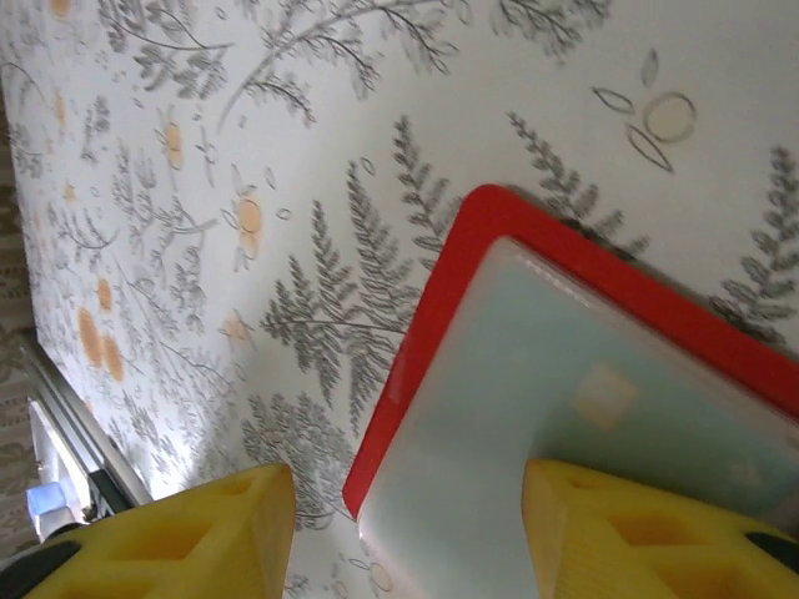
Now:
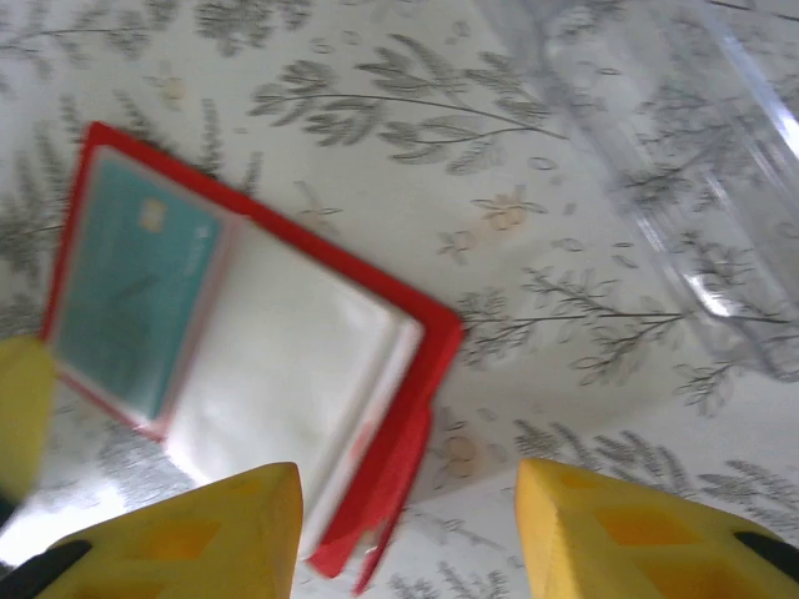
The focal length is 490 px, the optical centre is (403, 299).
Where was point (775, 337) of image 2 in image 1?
out of view
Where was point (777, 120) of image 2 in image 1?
out of view
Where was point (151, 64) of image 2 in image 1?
[611, 60]
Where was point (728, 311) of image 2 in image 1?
out of view
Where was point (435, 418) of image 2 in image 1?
out of view
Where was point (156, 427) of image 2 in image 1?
out of view
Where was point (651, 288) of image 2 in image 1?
out of view
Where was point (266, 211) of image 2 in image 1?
out of view
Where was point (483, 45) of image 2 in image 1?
out of view
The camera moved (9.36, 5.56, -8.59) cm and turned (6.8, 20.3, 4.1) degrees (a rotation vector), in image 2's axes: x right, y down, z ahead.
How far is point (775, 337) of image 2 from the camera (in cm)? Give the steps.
Match in image 1: out of view, so can't triangulate
Depth ~ 11.8 cm
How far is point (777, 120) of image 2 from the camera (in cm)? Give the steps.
Match in image 1: out of view, so can't triangulate
Depth ~ 11.3 cm
